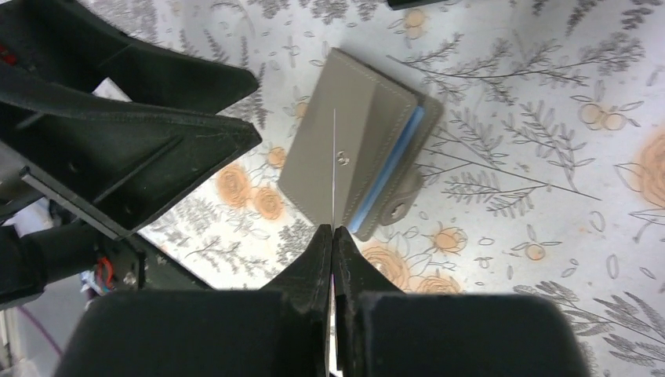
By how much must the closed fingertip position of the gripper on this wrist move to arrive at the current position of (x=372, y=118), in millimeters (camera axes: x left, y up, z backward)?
(-22, 60, -43)

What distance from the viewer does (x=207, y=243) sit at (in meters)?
0.327

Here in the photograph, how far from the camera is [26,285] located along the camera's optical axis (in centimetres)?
34.5

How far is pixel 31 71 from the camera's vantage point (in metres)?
0.160

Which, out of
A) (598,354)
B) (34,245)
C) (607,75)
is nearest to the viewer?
(607,75)

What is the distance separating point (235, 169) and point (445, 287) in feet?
0.620

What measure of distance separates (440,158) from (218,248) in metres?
0.222

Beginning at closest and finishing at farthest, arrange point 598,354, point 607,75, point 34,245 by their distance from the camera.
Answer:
1. point 607,75
2. point 598,354
3. point 34,245

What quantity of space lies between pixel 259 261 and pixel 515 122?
0.730ft

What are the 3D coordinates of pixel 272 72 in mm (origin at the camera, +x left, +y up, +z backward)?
(47, 89, -251)

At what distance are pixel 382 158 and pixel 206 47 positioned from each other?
0.188 m

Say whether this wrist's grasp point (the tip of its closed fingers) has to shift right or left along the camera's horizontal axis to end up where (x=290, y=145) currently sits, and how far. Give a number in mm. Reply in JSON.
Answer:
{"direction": "left", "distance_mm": 33}

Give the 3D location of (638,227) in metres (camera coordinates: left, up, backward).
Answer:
(-0.147, -0.017, -0.163)

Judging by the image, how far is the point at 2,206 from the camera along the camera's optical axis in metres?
0.180

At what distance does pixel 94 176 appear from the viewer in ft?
0.505

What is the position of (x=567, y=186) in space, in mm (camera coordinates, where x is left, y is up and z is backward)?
(-120, 3, -174)

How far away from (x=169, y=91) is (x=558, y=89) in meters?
0.221

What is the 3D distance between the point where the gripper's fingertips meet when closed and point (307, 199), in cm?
8.4

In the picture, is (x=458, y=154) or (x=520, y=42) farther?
(x=458, y=154)

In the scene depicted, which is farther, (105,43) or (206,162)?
(105,43)

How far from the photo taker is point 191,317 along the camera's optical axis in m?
0.032

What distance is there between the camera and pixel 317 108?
0.725 feet

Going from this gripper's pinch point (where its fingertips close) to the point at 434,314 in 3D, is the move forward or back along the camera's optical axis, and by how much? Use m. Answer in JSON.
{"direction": "back", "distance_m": 0.117}

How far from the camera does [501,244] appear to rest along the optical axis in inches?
7.71

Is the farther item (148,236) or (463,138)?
(148,236)

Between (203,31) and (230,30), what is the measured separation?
0.031m

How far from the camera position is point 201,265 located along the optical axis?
0.338m
